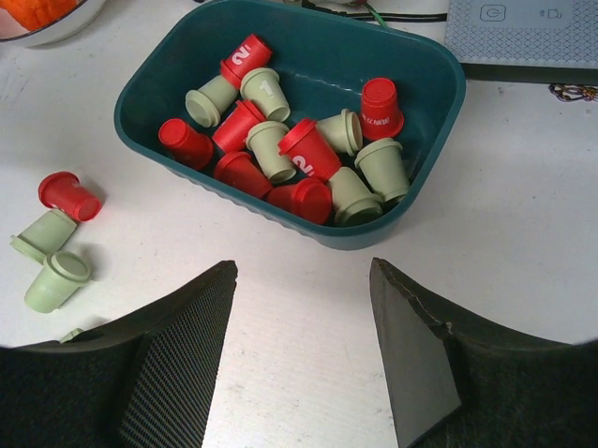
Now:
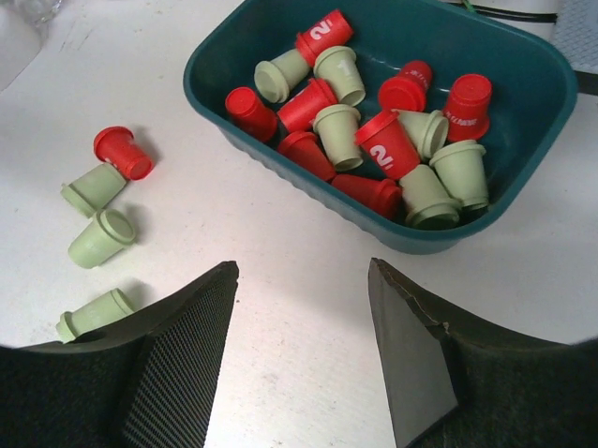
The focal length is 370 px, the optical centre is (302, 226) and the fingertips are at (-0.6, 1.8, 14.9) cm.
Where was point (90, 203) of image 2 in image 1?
[41, 250]
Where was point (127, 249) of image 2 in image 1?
[85, 288]
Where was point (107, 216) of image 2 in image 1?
[58, 258]
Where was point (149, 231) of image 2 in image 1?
[105, 268]
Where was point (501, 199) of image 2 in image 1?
[412, 186]
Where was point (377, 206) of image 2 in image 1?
[308, 211]
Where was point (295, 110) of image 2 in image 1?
[228, 132]
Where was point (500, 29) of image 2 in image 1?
[394, 35]
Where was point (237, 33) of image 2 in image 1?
[163, 67]
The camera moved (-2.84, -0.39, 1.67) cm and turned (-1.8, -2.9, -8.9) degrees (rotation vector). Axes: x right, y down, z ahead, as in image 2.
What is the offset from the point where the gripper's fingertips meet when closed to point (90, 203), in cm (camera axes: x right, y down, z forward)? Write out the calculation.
In image 1: (41, 250)
Lens distortion: small
Without the rotation = (41, 250) rotated by (1.8, 2.9, 8.9) degrees = (68, 200)
Parallax in x = 68 − 90 = -22 px
Pixels from centre = 68 − 302 = -234 px
Depth = (focal length × move right − pixels from centre × move ahead) / parallax = (370 × (-2.84) − (-234) × 1.67) / (-22) = (-1050.8 − (-390.78)) / (-22) = -660.02 / (-22) = 30.0 cm
Right of the camera ≈ -17.4 cm
Down from the camera ≈ -1.8 cm
Offset = (right, down, depth) − fingertips = (-17.4, -1.8, 30.0) − (-0.6, 1.8, 14.9) = (-16.8, -3.6, 15.1) cm
Between the fingers? no
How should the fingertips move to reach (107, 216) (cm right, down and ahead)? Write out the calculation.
In image 1: (58, 258)
Lens distortion: small
Without the rotation = (58, 258) rotated by (1.8, 2.9, 8.9) degrees = (83, 210)
Parallax in x = 83 − 107 = -24 px
Pixels from centre = 83 − 302 = -219 px
Depth = (focal length × move right − pixels from centre × move ahead) / parallax = (370 × (-2.84) − (-219) × 1.67) / (-24) = (-1050.8 − (-365.73)) / (-24) = -685.07 / (-24) = 28.5 cm
Right of the camera ≈ -15.2 cm
Down from the camera ≈ -0.8 cm
Offset = (right, down, depth) − fingertips = (-15.2, -0.8, 28.5) − (-0.6, 1.8, 14.9) = (-14.6, -2.6, 13.6) cm
Between the fingers? no
